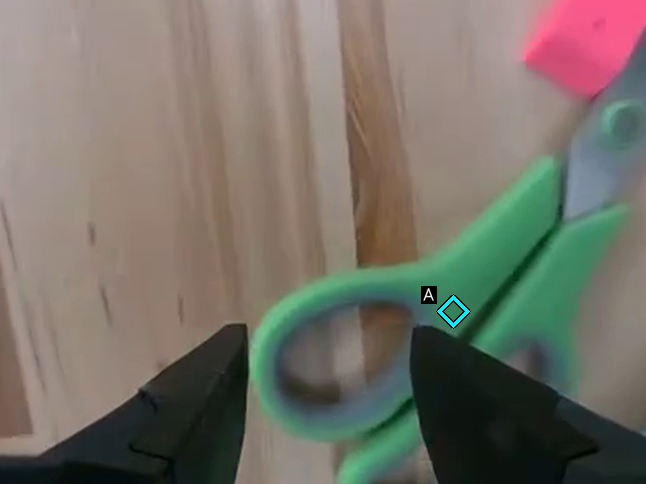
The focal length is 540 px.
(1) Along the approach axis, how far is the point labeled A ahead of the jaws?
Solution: approximately 24 mm
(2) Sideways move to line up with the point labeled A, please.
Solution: 30 mm right
